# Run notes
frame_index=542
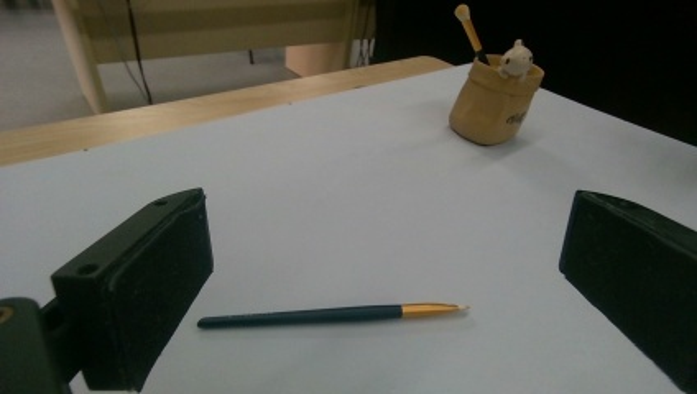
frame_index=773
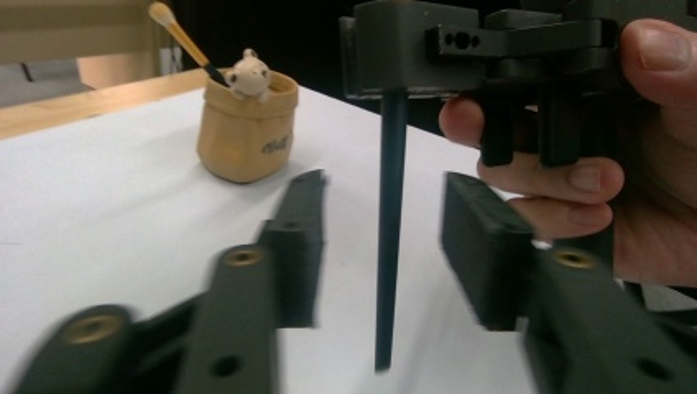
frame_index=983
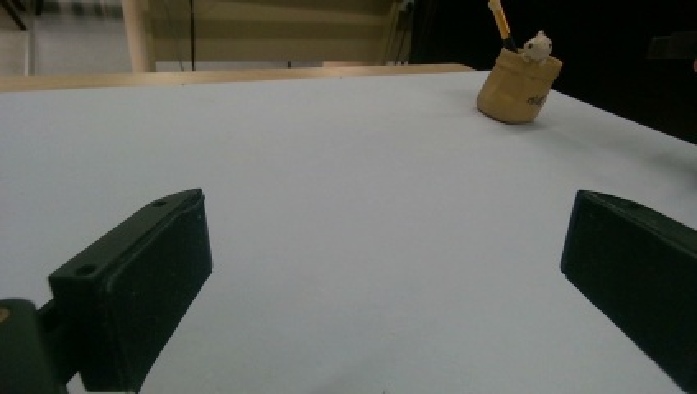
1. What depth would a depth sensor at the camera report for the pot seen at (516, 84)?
approximately 416mm
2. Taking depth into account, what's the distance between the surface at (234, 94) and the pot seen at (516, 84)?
approximately 321mm
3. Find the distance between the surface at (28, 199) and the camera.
approximately 197mm
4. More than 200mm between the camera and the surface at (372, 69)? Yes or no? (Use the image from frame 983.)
yes
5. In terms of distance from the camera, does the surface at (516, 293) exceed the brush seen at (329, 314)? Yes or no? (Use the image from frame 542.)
yes
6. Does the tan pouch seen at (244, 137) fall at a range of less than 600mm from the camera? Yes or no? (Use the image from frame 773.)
yes
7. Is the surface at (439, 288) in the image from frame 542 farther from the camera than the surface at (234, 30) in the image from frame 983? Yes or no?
no
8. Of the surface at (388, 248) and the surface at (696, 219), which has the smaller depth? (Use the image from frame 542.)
the surface at (388, 248)
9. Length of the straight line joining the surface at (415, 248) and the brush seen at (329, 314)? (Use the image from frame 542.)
approximately 85mm
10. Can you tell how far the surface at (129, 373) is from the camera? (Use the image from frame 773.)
approximately 57mm
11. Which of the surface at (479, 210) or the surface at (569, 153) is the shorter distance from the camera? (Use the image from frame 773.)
the surface at (479, 210)
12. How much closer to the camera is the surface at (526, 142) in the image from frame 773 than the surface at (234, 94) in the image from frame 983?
204mm
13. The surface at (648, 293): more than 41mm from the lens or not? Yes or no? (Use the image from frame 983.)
yes
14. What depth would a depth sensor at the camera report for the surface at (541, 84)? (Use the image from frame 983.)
approximately 418mm
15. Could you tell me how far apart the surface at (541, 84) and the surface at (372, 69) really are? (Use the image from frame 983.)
approximately 275mm
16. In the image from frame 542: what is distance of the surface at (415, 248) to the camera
approximately 250mm
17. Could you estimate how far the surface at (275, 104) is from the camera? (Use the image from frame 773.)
approximately 279mm
